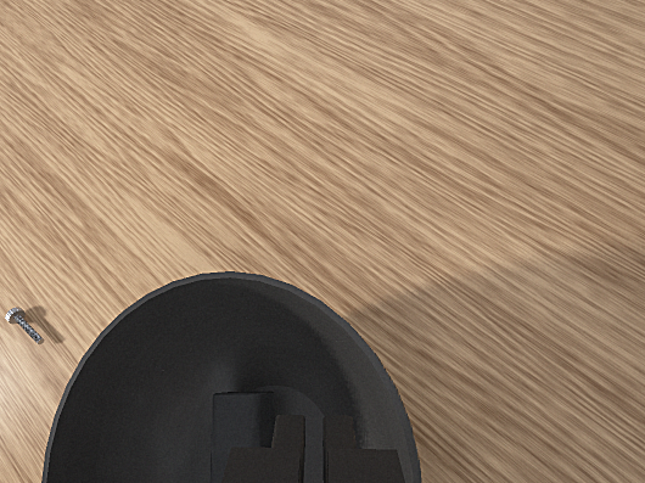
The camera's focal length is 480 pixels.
### How close are the fingertips to the bowl at (168, 381), distance-wise? Tell me briefly.
The Euclidean distance from the gripper fingertips to the bowl at (168, 381) is 13.3 centimetres.

### Quick one: fingertip distance to the bolt at (18, 319)? Tell me briefly.
Right now, the bolt at (18, 319) is 27.5 centimetres from the gripper tips.

### What forward advance puts the fingertips level with point (618, 378)? Tell me briefly.
The along-axis distance from the fingertips to point (618, 378) works out to 5.8 centimetres.

### Need the left-right offset of point (618, 378) wrt the fingertips. Tell me briefly.
The lateral shift required before the jaws line up with point (618, 378) is 14.4 centimetres right.

